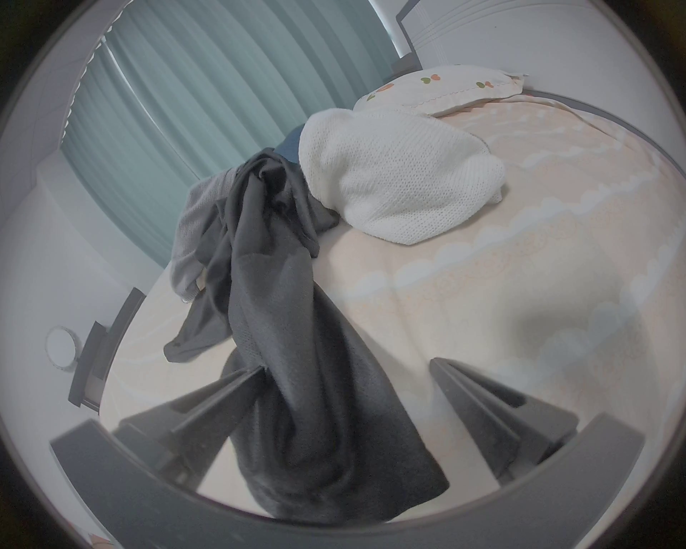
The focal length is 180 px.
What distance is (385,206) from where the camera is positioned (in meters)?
0.125

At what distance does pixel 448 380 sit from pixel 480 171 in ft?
0.428

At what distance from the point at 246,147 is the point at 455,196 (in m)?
1.523

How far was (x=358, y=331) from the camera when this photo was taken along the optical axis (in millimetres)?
103

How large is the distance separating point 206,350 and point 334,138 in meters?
0.230

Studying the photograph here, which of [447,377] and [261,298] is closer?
[447,377]

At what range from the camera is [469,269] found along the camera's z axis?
9.2cm

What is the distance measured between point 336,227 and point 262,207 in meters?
0.075

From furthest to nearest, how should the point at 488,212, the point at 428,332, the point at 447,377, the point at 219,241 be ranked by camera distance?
the point at 219,241, the point at 488,212, the point at 428,332, the point at 447,377

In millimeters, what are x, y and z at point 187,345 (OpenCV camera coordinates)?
(-183, 82, 171)

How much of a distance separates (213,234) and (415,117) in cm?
24.1

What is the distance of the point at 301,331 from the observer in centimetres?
8.3

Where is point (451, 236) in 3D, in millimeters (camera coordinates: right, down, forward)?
(73, -26, 112)

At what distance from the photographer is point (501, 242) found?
0.090m

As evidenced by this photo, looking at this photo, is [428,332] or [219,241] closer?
[428,332]

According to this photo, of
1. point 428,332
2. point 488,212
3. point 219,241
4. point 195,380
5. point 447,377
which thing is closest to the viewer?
point 447,377

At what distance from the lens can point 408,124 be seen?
0.342 feet

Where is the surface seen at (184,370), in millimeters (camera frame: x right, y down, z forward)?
(-187, 112, 162)

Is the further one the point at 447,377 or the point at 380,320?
the point at 380,320

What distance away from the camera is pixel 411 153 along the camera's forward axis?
0.332 feet

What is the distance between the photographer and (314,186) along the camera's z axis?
0.442ft

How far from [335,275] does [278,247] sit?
0.048 meters

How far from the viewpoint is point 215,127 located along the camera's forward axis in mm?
935
